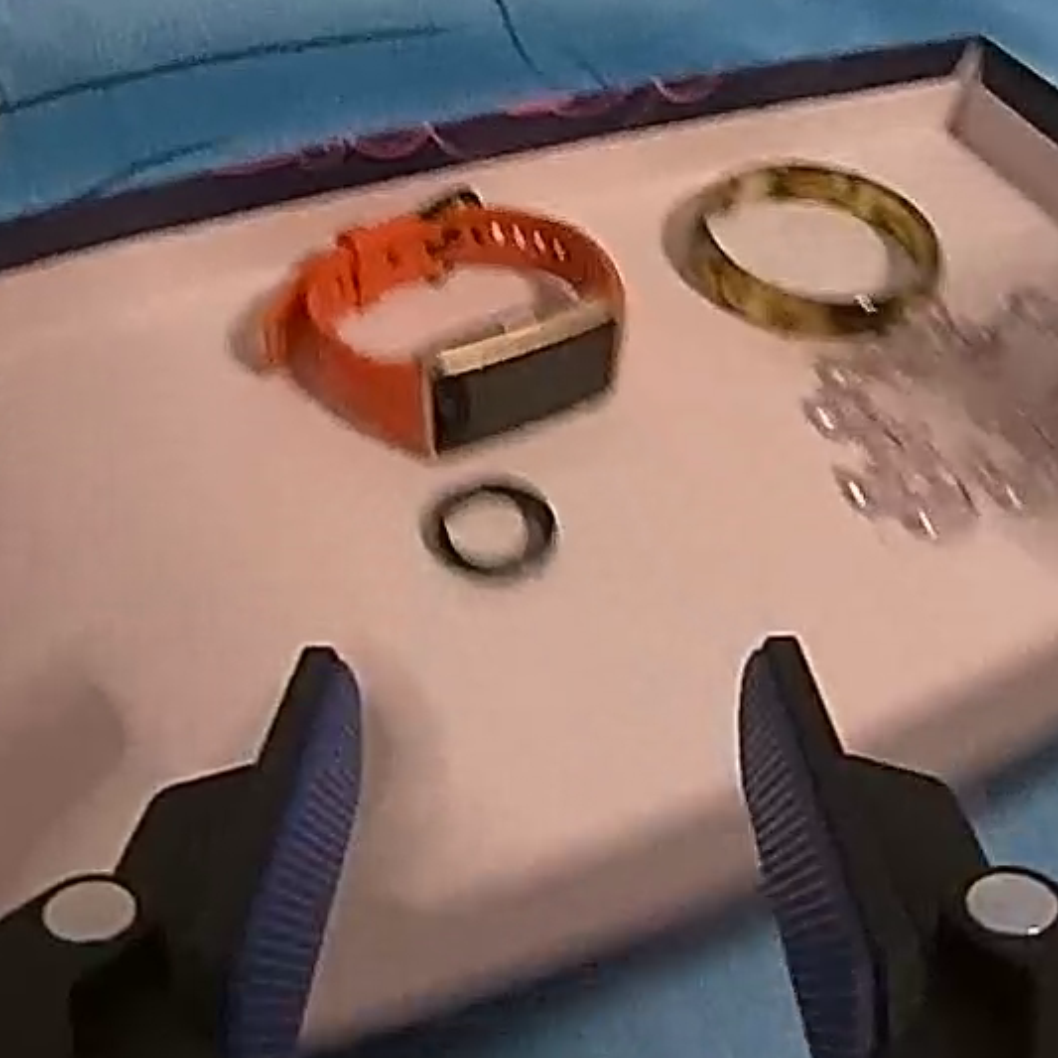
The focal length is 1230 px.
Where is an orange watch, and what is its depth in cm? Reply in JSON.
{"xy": [550, 364], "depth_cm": 23.7}
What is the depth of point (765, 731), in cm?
10.6
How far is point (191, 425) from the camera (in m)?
0.240
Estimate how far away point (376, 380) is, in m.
0.232
